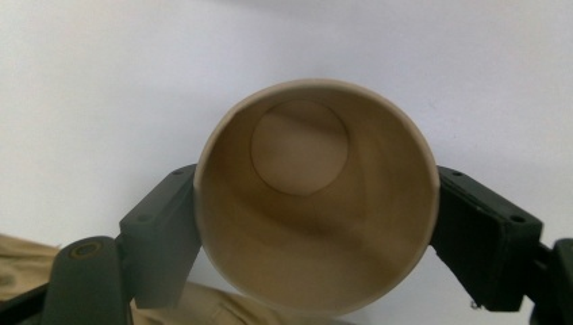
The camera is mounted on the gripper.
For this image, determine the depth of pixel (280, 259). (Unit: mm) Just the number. 116
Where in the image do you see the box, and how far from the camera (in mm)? not found
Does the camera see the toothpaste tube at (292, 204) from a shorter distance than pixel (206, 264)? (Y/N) no toothpaste tube in this image
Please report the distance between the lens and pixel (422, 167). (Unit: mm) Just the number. 86
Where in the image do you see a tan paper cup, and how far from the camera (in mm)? (316, 195), 177 millimeters
